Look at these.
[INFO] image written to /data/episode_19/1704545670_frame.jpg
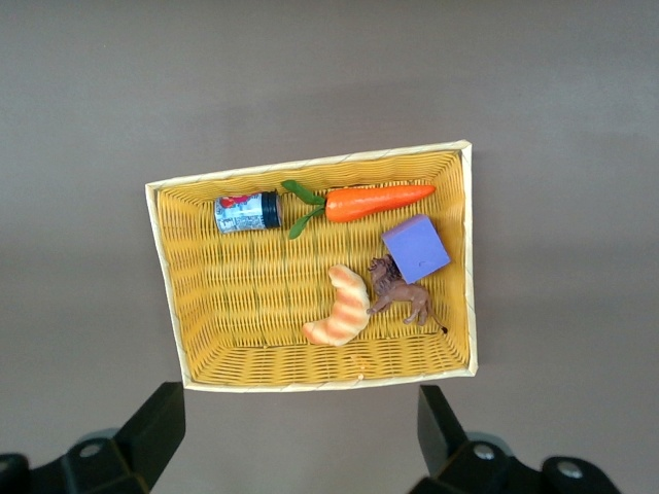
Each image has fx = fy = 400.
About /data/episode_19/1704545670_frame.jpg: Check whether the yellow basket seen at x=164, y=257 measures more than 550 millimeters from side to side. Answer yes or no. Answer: no
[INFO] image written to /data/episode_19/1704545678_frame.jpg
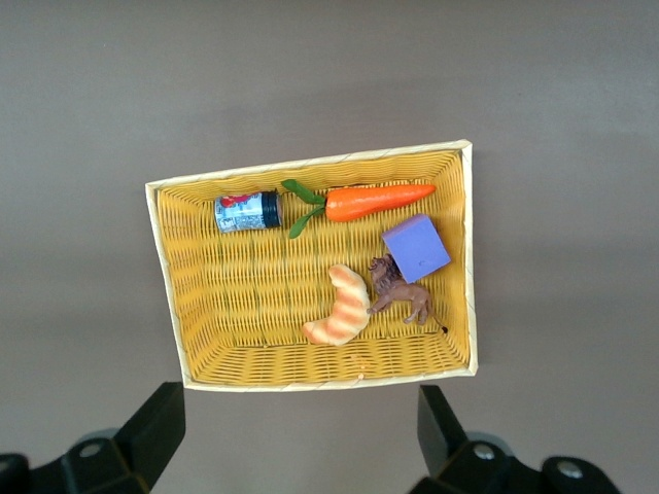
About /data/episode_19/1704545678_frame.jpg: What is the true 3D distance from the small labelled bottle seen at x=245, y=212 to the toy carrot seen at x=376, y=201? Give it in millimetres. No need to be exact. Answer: Around 164 millimeters.
